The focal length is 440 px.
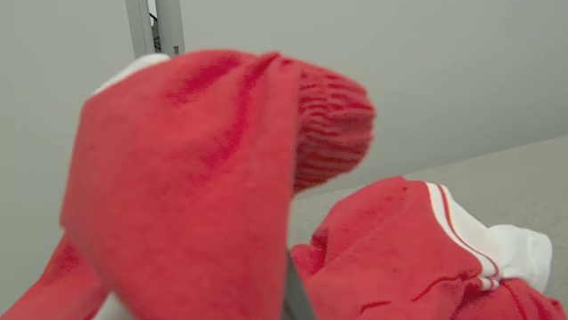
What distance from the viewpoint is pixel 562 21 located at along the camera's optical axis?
1.05 m

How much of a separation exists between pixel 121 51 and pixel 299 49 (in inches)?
11.72

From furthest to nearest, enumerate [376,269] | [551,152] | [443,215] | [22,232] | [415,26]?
[415,26] > [22,232] > [551,152] > [443,215] > [376,269]

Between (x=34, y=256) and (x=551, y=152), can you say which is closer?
(x=551, y=152)

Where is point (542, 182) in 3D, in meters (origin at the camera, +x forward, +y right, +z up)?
(0.485, 0.273, -0.024)

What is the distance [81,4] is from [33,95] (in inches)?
5.64

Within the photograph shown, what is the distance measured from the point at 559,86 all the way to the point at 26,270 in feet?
4.07

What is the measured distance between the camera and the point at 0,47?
0.54 m

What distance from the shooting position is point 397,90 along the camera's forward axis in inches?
35.07

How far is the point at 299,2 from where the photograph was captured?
0.73 metres

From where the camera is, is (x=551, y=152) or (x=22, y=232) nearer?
(x=551, y=152)

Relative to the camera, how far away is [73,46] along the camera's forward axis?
58.8 centimetres

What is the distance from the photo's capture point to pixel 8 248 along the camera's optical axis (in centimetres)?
63.0

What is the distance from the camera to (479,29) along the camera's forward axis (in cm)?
93.5

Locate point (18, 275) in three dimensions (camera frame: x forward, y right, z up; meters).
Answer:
(0.650, -0.428, -0.185)

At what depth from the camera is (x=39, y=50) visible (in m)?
0.57

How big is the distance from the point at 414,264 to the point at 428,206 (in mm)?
62

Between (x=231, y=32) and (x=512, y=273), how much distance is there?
547 mm

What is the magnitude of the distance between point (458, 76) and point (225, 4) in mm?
539

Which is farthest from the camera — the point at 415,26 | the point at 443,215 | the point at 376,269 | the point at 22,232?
the point at 415,26

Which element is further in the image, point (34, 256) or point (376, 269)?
point (34, 256)

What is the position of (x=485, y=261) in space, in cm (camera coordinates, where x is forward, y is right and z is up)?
(25.3, 11.2, -5.7)

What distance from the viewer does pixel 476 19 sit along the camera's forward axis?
3.017 ft
